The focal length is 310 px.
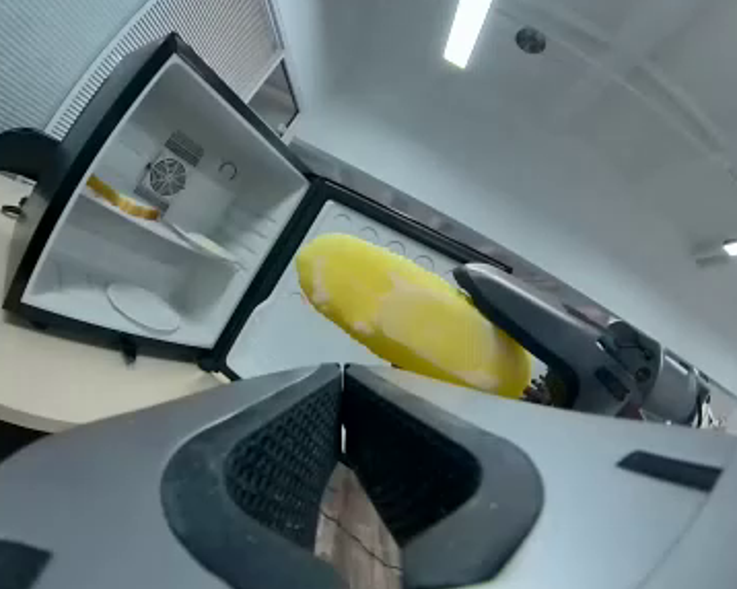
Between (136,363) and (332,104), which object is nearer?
(136,363)

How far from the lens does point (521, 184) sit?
114.66 inches

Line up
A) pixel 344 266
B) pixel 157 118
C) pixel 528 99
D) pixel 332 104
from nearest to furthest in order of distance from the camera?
pixel 344 266, pixel 157 118, pixel 528 99, pixel 332 104

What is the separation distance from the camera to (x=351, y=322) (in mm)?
124

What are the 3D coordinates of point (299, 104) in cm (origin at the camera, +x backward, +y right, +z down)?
(-254.3, -65.2, -180.8)

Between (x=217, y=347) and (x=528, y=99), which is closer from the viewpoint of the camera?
(x=217, y=347)

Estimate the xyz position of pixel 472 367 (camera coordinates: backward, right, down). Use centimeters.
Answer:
(-12.9, 4.2, 3.1)

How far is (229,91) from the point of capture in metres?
0.37

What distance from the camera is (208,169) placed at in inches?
23.59

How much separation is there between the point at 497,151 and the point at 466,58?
4.305 ft

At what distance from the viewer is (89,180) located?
1.129 feet

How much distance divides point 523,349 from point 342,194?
501 millimetres

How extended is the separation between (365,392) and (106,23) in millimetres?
1618

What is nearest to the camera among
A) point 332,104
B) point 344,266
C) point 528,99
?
point 344,266

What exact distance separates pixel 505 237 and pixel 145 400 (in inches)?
126.00

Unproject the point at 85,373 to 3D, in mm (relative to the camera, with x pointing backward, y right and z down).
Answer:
(-351, -389, 139)

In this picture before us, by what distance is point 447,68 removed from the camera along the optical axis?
7.886ft

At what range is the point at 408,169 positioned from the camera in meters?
2.93

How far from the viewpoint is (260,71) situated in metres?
1.75

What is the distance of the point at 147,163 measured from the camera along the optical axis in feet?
1.59

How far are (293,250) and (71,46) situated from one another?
1.30m

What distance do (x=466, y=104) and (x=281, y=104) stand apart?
1920mm

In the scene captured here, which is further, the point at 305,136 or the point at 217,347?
the point at 305,136
